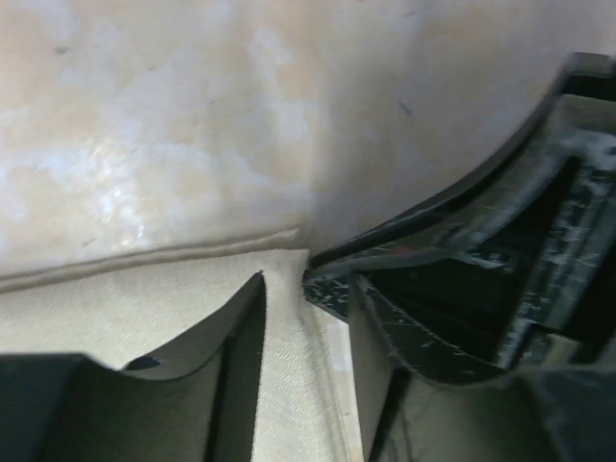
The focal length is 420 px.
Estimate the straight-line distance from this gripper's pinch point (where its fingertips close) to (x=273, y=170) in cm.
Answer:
5.0

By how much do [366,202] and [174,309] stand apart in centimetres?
9.4

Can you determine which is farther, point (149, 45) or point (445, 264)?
point (149, 45)

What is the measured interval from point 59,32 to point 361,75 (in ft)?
0.362

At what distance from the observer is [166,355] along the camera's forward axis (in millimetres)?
78

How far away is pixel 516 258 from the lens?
9.7 cm

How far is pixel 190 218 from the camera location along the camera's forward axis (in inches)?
6.90

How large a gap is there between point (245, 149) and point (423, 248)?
83 millimetres

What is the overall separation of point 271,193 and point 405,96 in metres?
0.065

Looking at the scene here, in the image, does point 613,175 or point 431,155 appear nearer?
point 613,175

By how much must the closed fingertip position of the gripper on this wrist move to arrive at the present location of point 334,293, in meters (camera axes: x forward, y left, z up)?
(0.008, -0.010, -0.004)

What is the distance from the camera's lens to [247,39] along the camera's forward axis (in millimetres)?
150

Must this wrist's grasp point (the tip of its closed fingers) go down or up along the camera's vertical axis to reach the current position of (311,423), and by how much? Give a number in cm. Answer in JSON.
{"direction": "down", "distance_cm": 8.3}

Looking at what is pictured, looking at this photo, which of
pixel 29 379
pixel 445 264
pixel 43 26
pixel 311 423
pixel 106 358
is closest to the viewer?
pixel 29 379

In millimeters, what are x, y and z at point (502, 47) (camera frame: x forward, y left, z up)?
(153, -72, 68)

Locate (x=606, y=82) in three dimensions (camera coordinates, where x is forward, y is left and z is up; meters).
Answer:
(0.100, -0.073, 0.036)

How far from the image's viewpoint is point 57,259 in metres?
0.181

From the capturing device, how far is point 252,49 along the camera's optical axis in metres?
0.152

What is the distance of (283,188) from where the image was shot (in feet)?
0.562

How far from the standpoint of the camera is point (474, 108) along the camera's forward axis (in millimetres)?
161

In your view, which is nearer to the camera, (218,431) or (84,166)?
(218,431)

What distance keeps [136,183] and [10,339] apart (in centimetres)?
8.8

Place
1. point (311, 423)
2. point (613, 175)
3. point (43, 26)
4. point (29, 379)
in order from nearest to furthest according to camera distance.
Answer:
point (29, 379)
point (613, 175)
point (43, 26)
point (311, 423)

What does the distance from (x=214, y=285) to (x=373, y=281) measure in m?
0.079

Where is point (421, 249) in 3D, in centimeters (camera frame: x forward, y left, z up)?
(11.8, -3.2, -0.5)

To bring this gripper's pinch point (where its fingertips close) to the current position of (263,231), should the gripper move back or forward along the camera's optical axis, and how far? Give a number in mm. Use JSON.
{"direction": "forward", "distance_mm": 29}

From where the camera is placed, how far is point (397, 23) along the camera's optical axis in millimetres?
149
